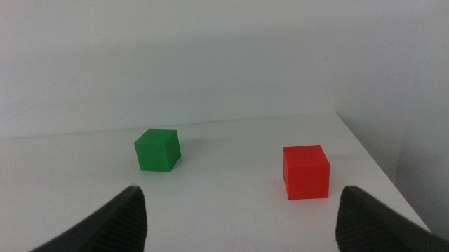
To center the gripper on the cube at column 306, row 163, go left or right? right
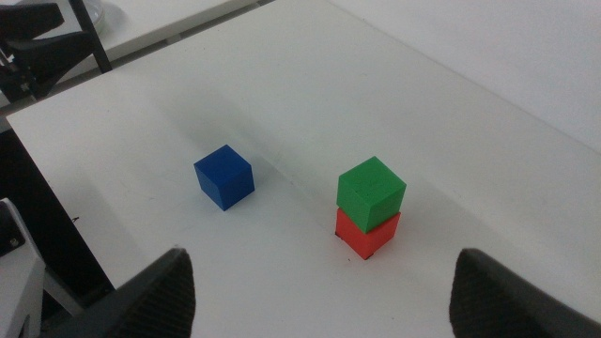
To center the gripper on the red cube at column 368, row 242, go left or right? right
